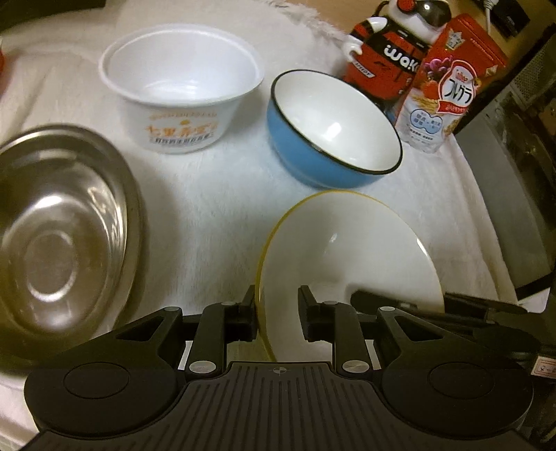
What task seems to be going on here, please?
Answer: Gripping and moving a bowl
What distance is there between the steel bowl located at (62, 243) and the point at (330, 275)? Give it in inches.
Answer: 8.4
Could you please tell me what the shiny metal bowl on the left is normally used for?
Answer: It is normally used for holding or mixing food.
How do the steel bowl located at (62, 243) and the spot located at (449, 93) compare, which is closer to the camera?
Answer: steel bowl
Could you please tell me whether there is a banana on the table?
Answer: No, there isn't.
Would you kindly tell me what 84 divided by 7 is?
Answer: It is 12.
